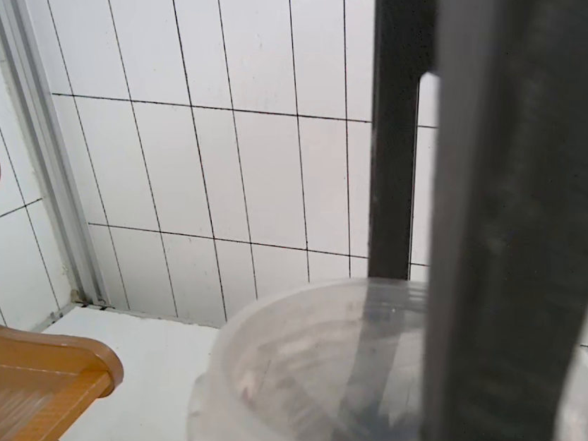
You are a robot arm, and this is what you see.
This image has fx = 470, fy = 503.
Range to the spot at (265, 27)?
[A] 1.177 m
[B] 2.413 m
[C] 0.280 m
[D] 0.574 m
[D] 0.574 m
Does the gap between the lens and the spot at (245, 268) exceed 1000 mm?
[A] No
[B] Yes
[A] No
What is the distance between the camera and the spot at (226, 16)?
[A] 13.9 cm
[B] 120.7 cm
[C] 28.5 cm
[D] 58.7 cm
[D] 58.7 cm
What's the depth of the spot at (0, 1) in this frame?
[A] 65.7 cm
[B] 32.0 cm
[A] 65.7 cm
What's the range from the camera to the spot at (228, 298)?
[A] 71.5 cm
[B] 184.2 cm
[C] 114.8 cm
[A] 71.5 cm
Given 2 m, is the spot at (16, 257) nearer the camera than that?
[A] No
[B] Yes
[B] Yes
